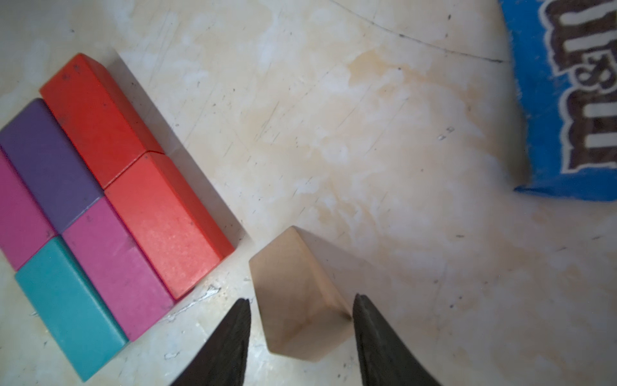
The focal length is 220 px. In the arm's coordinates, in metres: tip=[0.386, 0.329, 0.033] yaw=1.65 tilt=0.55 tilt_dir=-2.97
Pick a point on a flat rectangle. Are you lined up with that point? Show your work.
Flat rectangle: pixel (100, 206)
Where the gripper would land: (302, 309)
Error right in the picture ≈ -0.098 m
Error up in the picture ≈ 0.041 m
Picture right, in the arm's axes = (cos(yaw), sin(yaw)) = (cos(1.65), sin(1.65)) = (-0.079, 0.997)
Picture up, in the arm's axes = (-sin(yaw), cos(yaw)) = (-0.997, -0.079)
Move = error right · picture right + error up · picture up = -0.098 · (-0.079, 0.997) + 0.041 · (-0.997, -0.079) = (-0.033, -0.101) m
Goal = tip + move = (0.386, 0.329) + (-0.033, -0.101) = (0.353, 0.228) m
Distance to move = √((-0.033)² + (-0.101)²) = 0.106 m
Lined up (within 0.02 m)? 0.106 ≥ 0.02, so no
